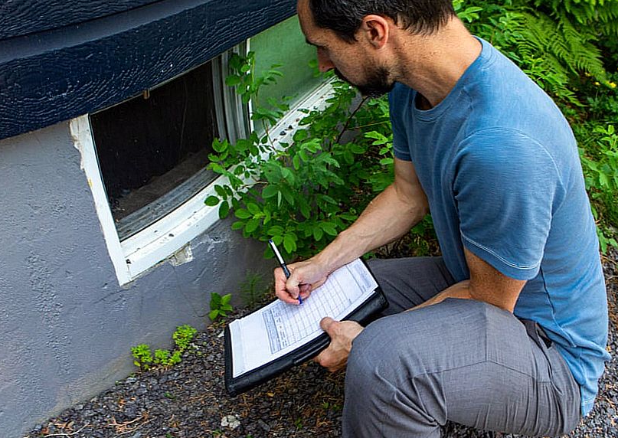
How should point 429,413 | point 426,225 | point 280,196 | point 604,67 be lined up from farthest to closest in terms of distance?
point 604,67, point 426,225, point 280,196, point 429,413

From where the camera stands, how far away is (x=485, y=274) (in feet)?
5.49

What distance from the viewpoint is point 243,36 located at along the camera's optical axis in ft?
7.78

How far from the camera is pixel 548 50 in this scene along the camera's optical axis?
3.99m

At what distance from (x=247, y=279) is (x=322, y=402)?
67 cm

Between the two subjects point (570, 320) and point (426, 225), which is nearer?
point (570, 320)

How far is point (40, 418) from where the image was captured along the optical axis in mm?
2207

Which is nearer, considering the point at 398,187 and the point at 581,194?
the point at 581,194

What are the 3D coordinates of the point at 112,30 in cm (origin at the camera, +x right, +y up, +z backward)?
(-55, 53, -187)

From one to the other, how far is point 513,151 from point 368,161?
1691mm

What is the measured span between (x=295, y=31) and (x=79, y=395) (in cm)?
181

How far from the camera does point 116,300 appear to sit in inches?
89.8

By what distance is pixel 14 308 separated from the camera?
1.96 m

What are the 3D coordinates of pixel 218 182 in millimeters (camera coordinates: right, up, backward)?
(-364, 147, -2667)

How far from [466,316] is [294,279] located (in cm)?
60

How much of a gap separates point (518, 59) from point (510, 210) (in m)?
1.89

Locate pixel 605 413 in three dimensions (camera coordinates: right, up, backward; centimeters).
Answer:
(113, -74, -247)

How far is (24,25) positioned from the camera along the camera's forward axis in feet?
5.35

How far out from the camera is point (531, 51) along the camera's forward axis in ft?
12.6

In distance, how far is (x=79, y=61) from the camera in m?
1.80

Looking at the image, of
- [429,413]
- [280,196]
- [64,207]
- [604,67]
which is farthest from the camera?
[604,67]

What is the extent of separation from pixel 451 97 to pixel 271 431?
133 cm

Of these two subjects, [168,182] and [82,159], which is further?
[168,182]
